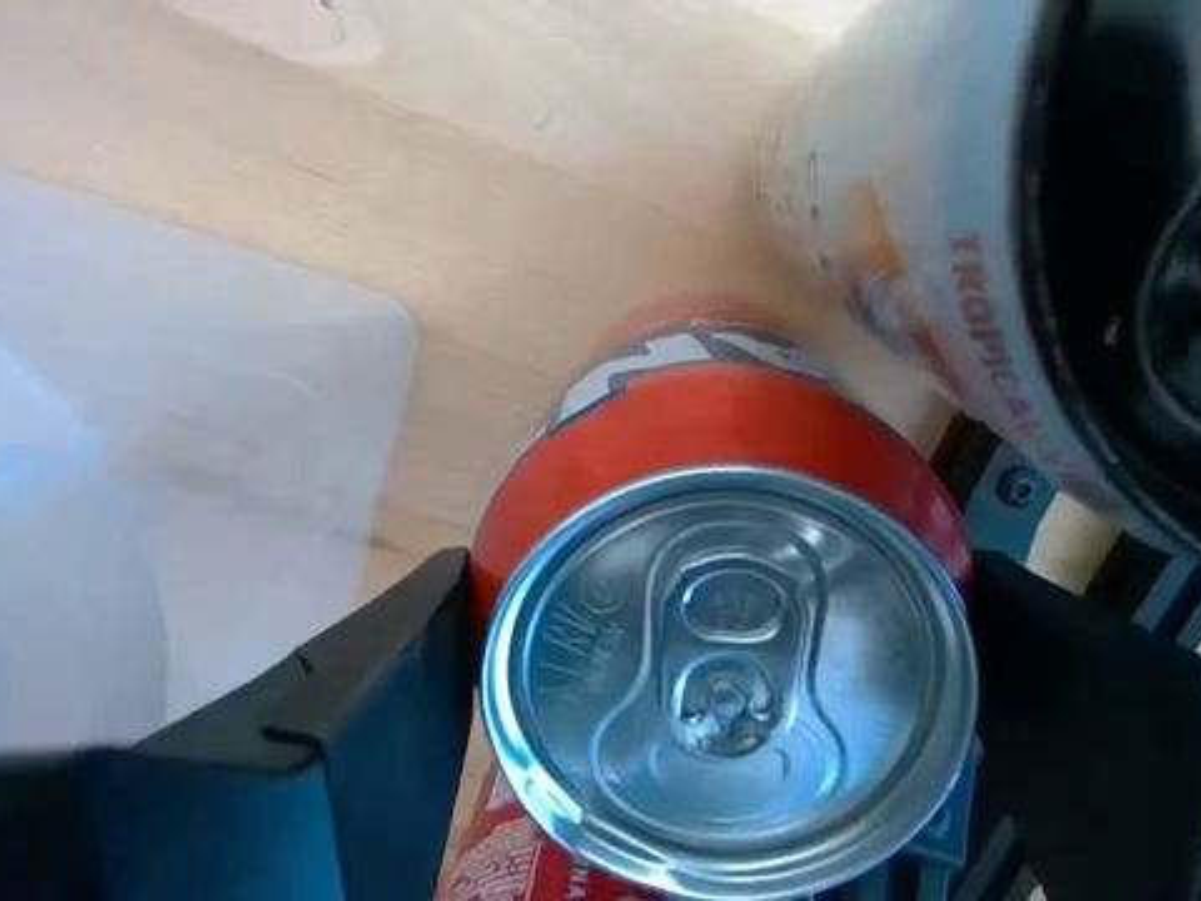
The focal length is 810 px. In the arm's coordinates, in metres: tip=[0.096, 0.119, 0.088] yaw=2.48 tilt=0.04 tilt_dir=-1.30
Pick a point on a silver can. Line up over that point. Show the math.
Silver can: at (731, 697)
Where the gripper would land: (745, 589)
Error right in the image ≈ -0.003 m
Error up in the image ≈ -0.001 m
Image right, in the arm's axes = (cos(yaw), sin(yaw)) = (cos(2.48), sin(2.48)) = (-0.789, 0.614)
Image up, in the arm's axes = (-sin(yaw), cos(yaw)) = (-0.614, -0.789)
Move = error right · image right + error up · image up = -0.003 · (-0.789, 0.614) + (-0.001) · (-0.614, -0.789) = (0.003, -0.001) m
Target = tip + move = (0.096, 0.119) + (0.003, -0.001) = (0.099, 0.118) m
Length of the move = √(0.003² + (-0.001)²) = 0.003 m
Lined up to begin with (within 0.02 m)? 0.003 < 0.02, so yes
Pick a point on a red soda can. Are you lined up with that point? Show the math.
Red soda can: at (721, 566)
Where the gripper would land: (745, 589)
Error right in the image ≈ -0.004 m
Error up in the image ≈ 0.013 m
Image right, in the arm's axes = (cos(yaw), sin(yaw)) = (cos(2.48), sin(2.48)) = (-0.789, 0.614)
Image up, in the arm's axes = (-sin(yaw), cos(yaw)) = (-0.614, -0.789)
Move = error right · image right + error up · image up = -0.004 · (-0.789, 0.614) + 0.013 · (-0.614, -0.789) = (-0.005, -0.013) m
Target = tip + move = (0.096, 0.119) + (-0.005, -0.013) = (0.091, 0.106) m
Length of the move = √((-0.005)² + (-0.013)²) = 0.014 m
Lined up (within 0.02 m)? 0.014 < 0.02, so yes
